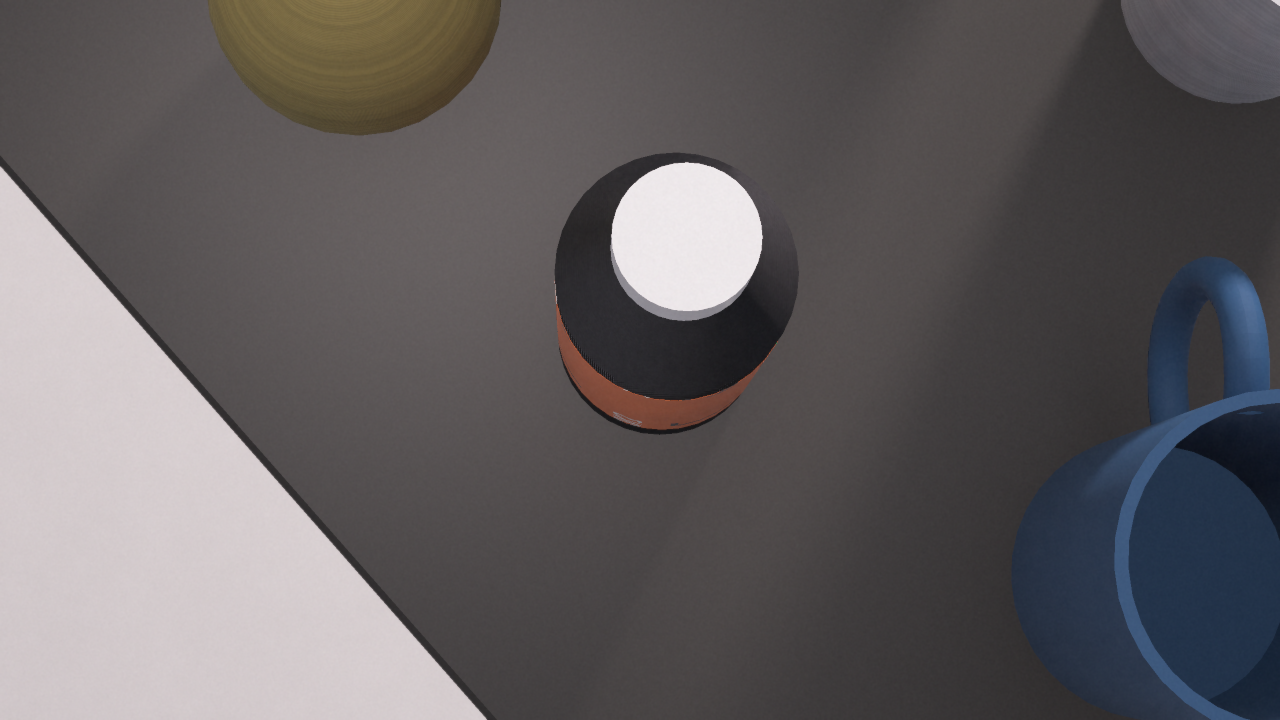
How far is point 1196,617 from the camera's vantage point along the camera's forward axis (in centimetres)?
54.4

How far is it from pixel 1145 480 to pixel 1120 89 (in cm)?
15.7

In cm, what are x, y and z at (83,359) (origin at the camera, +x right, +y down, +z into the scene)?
(-38.0, 0.0, 143.5)

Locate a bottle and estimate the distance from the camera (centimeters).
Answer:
[671, 290], 41.7 centimeters

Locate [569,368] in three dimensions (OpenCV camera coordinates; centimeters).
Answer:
(-1.8, 0.2, 52.4)

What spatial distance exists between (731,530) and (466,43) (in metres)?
0.143

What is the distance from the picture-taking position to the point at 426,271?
55.3 cm

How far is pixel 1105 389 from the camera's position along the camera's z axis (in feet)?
1.821

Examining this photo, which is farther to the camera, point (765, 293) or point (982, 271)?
point (982, 271)

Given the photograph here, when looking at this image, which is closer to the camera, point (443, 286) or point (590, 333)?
point (590, 333)

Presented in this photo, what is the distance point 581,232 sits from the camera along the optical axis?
45.0cm

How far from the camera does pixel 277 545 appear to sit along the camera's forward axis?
1.423m

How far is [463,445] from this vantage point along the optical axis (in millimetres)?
548

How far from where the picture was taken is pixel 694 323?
1.425 feet

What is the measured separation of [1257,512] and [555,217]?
0.653ft

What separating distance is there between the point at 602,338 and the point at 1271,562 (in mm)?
206

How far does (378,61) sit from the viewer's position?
0.498 metres
